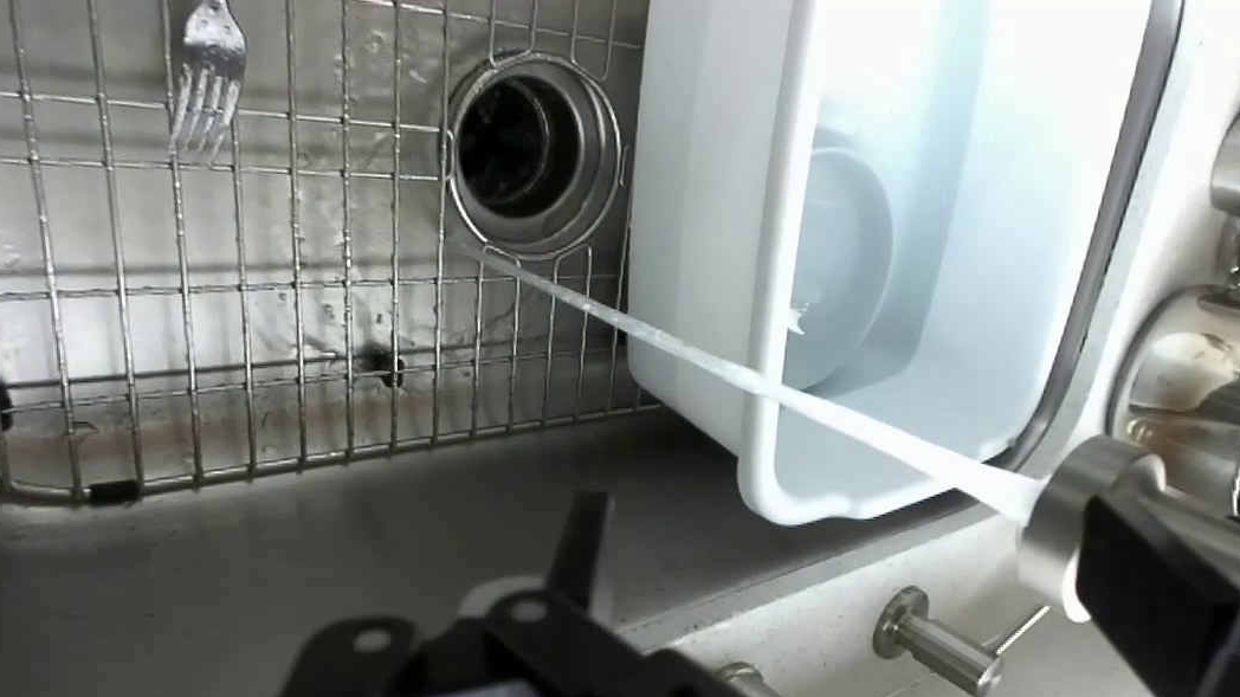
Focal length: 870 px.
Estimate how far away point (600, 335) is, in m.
0.61
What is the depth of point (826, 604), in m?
0.51
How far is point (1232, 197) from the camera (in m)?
0.67
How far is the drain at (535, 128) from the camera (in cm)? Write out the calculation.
Real span ≈ 12.3 cm
Opposite edges: (533, 258), (537, 54)
Span in pixels = √((537 − 533)² + (258 − 54)²) = 204 px
Depth = focal length × real span / span in pixels = 870 × 12.3 / 204 = 52.5 cm
